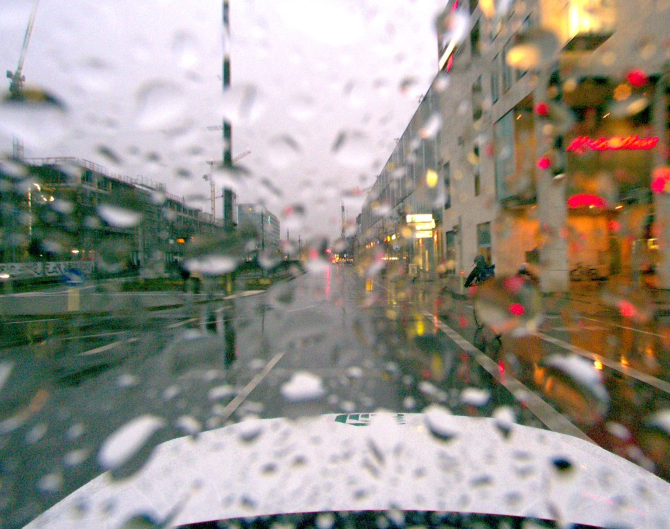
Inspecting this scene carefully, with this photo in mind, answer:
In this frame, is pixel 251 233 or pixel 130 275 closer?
pixel 130 275

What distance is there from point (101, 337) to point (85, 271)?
200 centimetres

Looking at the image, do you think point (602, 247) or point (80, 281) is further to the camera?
point (602, 247)

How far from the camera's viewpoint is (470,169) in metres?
27.8

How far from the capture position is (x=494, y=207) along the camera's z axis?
77.5 ft

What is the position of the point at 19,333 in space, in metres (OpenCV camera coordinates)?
(-8.59, 1.86, 12.34)

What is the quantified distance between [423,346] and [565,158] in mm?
15179

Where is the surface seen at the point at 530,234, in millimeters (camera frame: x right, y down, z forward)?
(11287, -1671, 23568)

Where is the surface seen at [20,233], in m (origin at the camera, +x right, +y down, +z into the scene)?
(-8.64, -0.87, 12.35)

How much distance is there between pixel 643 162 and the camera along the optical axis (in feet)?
67.7

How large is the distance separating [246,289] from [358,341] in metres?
16.0

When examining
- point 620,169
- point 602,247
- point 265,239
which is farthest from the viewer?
point 265,239

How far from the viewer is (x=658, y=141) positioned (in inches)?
695

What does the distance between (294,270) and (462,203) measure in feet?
58.1

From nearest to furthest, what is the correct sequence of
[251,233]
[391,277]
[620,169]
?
1. [620,169]
2. [391,277]
3. [251,233]

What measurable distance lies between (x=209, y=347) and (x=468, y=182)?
19.7m

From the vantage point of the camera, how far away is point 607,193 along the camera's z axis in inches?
818

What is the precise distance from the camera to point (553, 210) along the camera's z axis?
700 inches

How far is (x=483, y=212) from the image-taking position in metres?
25.6

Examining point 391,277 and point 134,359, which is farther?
point 391,277

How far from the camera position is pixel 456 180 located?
30.9 meters

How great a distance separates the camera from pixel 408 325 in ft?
98.1

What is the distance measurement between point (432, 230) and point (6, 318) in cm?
2368
